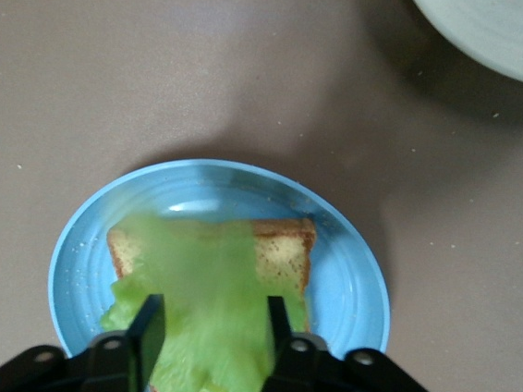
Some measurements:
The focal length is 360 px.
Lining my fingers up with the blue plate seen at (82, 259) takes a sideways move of 3 in to the left.
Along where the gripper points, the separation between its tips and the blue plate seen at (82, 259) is 2 in.
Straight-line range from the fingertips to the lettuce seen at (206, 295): 1 in.
